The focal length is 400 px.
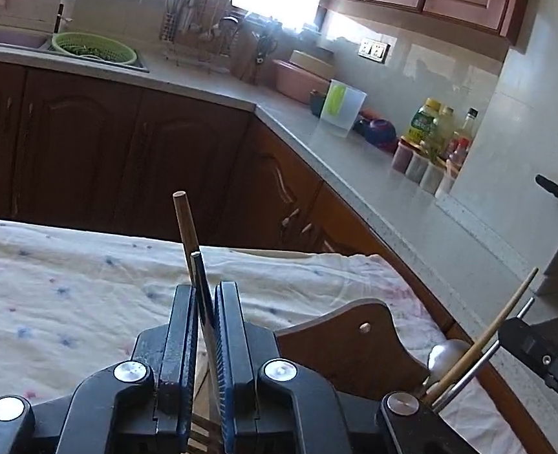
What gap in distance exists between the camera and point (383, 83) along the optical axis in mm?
1492

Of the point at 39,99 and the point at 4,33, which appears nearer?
the point at 39,99

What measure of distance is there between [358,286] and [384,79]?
46.53 inches

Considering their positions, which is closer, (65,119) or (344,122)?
(65,119)

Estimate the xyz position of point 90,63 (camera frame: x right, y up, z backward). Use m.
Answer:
(-0.527, 0.471, -0.982)

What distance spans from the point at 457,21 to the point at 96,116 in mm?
1048

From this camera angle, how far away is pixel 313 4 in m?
1.796

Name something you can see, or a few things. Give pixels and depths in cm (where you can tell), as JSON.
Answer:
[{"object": "tall shaped backboard", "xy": [356, 339], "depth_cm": 20.3}, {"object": "green colander", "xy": [94, 48], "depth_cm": 112.1}, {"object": "fork", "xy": [199, 442]}, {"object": "wooden chopstick", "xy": [185, 237]}]

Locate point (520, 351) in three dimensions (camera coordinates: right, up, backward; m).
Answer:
(0.138, -0.070, -0.186)

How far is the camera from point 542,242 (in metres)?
0.715

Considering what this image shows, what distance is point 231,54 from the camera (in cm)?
148.9

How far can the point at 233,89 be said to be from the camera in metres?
1.299

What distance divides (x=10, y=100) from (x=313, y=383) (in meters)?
1.177

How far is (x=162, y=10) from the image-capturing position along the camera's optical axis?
1.392 m

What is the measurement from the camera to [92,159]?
1103 mm

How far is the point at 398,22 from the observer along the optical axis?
135.8 centimetres

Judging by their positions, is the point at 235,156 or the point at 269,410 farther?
the point at 235,156

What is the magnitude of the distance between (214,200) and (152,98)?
0.418m
